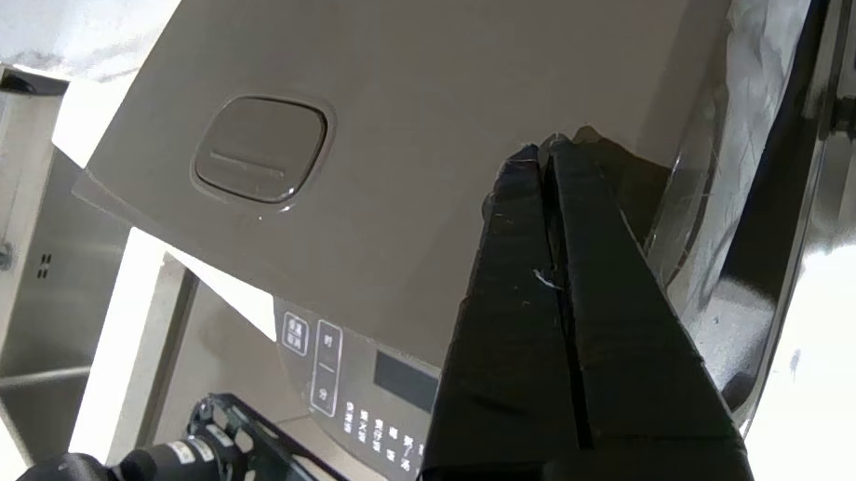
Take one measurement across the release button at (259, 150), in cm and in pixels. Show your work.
True size ≈ 3.9 cm
Edges: (243, 198), (277, 98)
Size in the image = √((277 − 243)² + (198 − 98)²) = 106 px
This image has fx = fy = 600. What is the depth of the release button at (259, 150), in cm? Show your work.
Distance = focal length × true size / size in the image = 600 × 3.9 / 106 = 22.1 cm
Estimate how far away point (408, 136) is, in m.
0.19
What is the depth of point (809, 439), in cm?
32.8
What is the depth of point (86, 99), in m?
0.95
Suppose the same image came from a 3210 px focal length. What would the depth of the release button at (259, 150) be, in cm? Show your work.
Distance = focal length × true size / size in the image = 3210 × 3.9 / 106 = 118.1 cm
